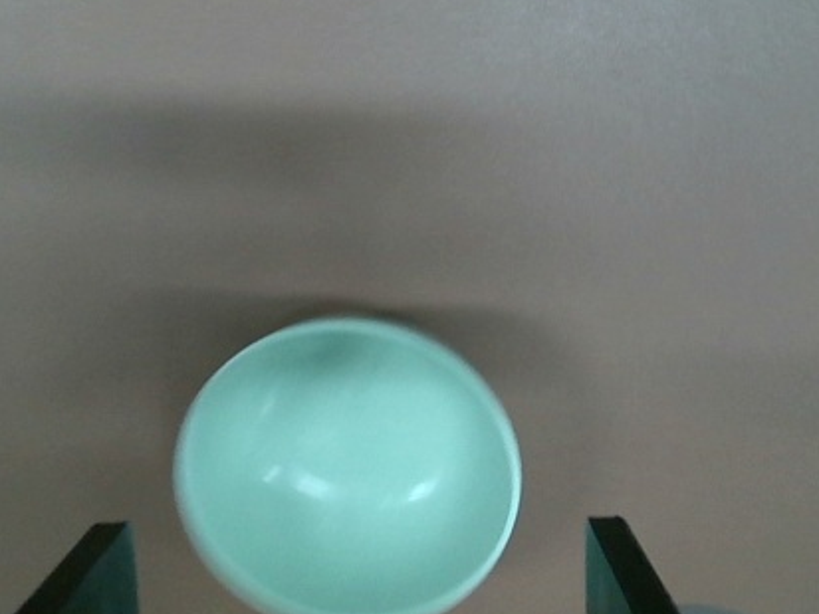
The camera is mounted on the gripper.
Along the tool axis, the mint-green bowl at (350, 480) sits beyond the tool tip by 17 centimetres.
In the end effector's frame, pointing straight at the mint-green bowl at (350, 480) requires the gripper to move down.
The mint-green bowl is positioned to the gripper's left.
